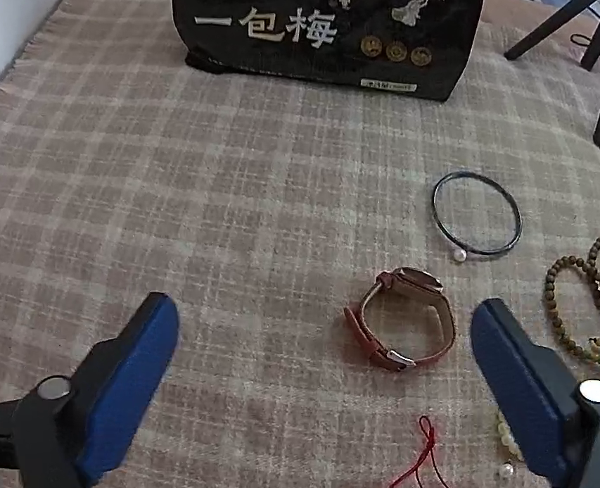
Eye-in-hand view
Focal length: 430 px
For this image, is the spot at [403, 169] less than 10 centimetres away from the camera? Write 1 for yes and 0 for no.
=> 0
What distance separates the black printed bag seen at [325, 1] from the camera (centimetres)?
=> 28.4 centimetres.
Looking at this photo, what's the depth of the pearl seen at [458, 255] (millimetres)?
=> 271 millimetres.
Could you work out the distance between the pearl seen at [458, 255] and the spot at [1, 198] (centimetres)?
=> 32.9 centimetres.
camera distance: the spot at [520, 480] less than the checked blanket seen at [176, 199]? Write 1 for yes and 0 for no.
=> 1
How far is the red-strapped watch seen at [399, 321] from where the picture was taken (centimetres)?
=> 25.0 centimetres.
